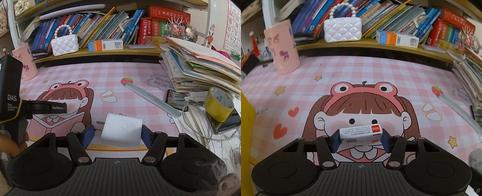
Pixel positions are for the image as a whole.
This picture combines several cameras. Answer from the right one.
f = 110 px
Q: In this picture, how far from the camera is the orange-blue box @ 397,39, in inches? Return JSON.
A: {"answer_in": 12.3}
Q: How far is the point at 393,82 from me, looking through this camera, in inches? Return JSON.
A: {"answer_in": 10.1}
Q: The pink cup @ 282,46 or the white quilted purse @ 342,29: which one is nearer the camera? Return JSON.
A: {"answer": "pink cup"}
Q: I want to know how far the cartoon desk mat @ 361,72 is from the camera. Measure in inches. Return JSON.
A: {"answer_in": 11.0}
